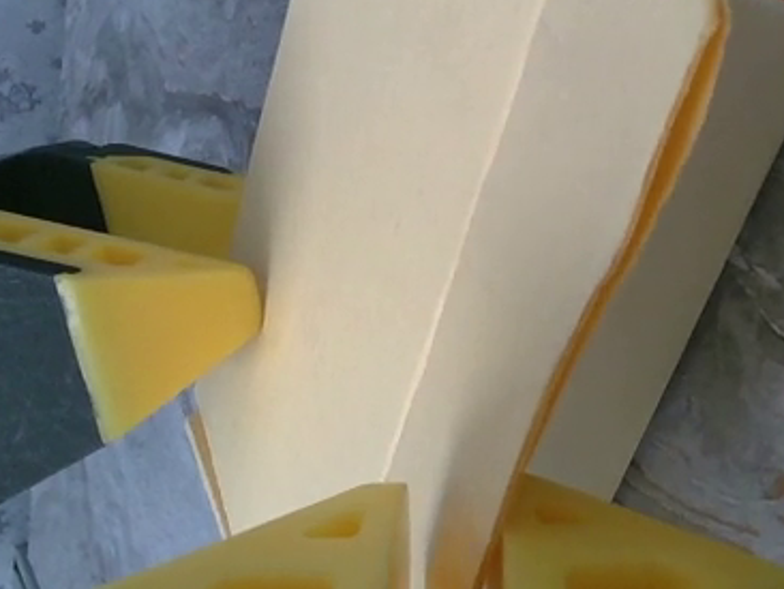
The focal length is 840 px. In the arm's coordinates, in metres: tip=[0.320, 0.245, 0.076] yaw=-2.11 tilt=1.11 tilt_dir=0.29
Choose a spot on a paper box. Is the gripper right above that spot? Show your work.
Paper box: at (543, 208)
Spot straight below the gripper: (780, 473)
Offset right in the picture: about 0.015 m, ignoring height (the point only appears left of the landing spot because of the viewpoint)
Offset up in the picture: about 0.033 m
Picture right, in the arm's axes = (cos(yaw), sin(yaw)) = (cos(-2.11), sin(-2.11)) = (-0.513, -0.858)
Picture up, in the arm's axes = (-sin(yaw), cos(yaw)) = (0.858, -0.513)
Move = offset right * picture right + offset up * picture up = 0.015 * (-0.513, -0.858) + 0.033 * (0.858, -0.513) = (0.021, -0.030) m
Goal = tip + move = (0.320, 0.245) + (0.021, -0.030) = (0.341, 0.215) m
Distance to move = sqrt(0.021^2 + (-0.030)^2) = 0.037 m
Lined up (within 0.02 m)? 0.037 >= 0.02, so no
